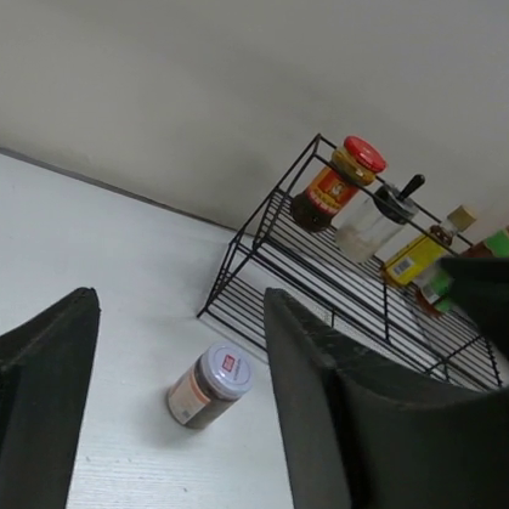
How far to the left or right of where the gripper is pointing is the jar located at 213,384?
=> Maybe 2.1 centimetres right.
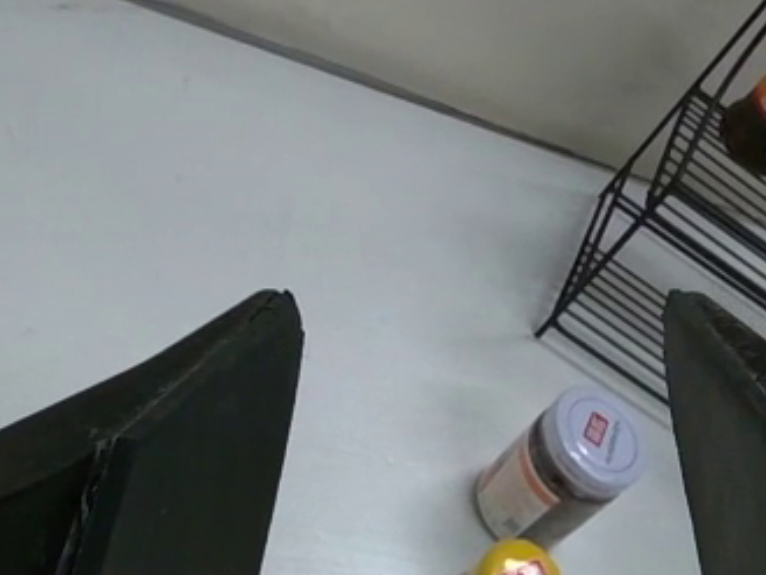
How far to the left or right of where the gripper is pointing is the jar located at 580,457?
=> Maybe 4.0 centimetres right.
